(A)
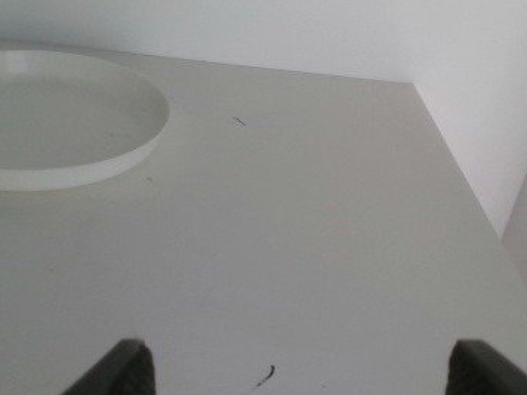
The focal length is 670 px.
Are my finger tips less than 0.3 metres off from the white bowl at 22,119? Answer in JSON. {"result": false}
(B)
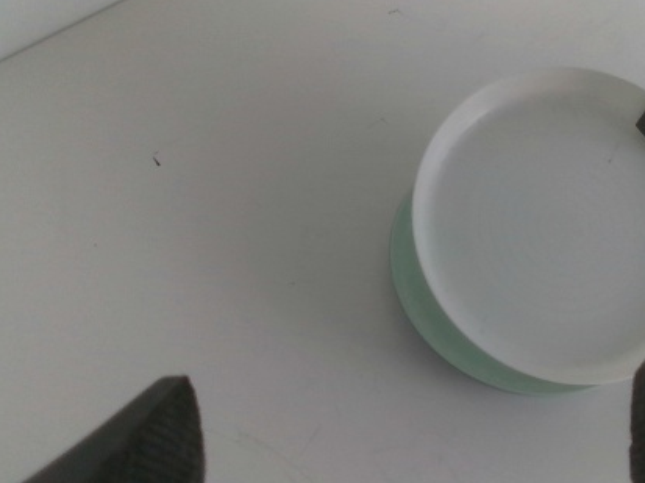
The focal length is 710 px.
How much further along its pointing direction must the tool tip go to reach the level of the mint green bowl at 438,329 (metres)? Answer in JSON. {"result_m": 0.276}
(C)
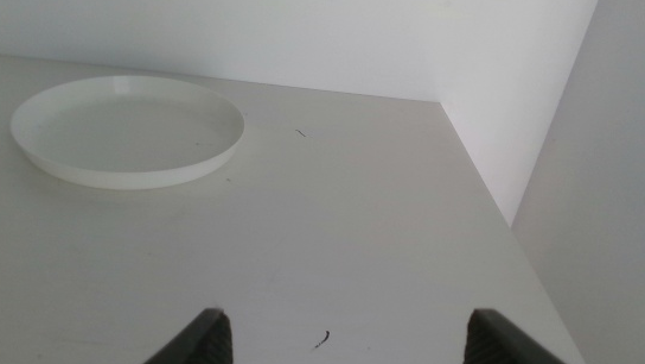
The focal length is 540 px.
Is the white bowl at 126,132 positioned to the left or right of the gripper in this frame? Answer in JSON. {"result": "left"}
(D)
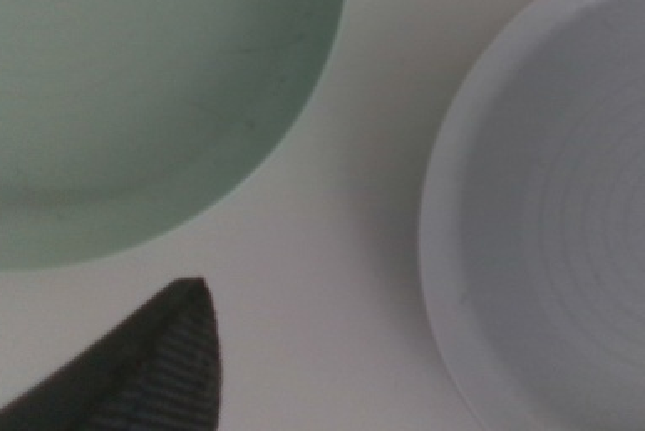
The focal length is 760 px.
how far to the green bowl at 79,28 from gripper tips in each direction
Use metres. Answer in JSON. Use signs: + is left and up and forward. {"left_m": 0.109, "up_m": 0.019, "forward_m": 0.124}
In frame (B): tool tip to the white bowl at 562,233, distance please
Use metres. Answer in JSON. {"result_m": 0.312}
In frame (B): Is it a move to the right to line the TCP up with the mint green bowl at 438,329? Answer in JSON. {"result": true}
